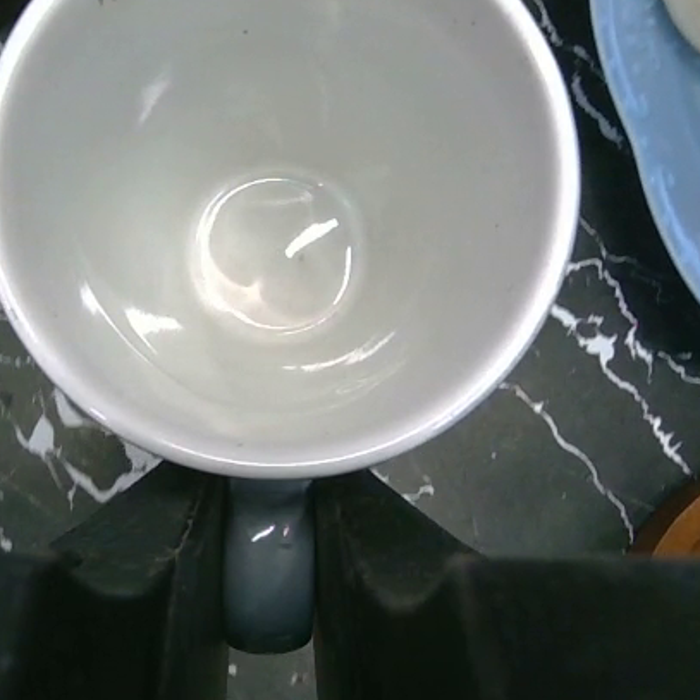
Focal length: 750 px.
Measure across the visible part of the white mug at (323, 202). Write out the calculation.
Actual size ~ 6.8 cm
Edge pixels: (60, 386), (547, 47)
Size in pixels = sqrt((547 - 60)**2 + (386 - 47)**2) = 593 px
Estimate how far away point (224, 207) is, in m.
0.126
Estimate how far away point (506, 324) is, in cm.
8.6
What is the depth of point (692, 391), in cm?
23.6
